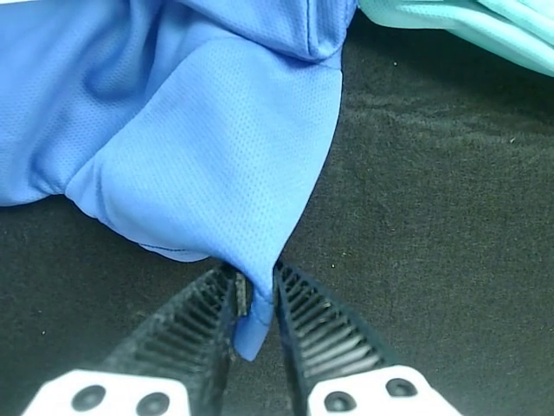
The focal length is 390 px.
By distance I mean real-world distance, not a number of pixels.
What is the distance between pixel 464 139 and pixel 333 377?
0.507 ft

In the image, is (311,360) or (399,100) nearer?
(311,360)

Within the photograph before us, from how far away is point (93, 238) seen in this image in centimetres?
18.7

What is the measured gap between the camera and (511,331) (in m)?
0.21

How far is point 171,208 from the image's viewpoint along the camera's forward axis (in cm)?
12.6

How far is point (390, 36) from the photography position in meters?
0.19

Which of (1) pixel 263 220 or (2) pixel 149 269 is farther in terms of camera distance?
(2) pixel 149 269

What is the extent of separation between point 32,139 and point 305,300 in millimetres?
132

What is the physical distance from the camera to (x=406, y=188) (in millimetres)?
196

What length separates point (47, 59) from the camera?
15.5cm

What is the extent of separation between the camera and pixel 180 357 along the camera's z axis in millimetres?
87

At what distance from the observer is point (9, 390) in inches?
7.57

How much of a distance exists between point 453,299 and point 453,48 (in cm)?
12.6

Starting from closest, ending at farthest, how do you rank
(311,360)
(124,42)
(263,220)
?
(311,360)
(263,220)
(124,42)

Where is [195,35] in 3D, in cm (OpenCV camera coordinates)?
(-3.6, -6.8, 15.5)

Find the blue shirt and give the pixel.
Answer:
(217,165)

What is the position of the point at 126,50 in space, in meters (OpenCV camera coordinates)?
(-0.065, -0.065, 0.162)

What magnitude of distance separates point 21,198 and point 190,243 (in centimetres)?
9.4
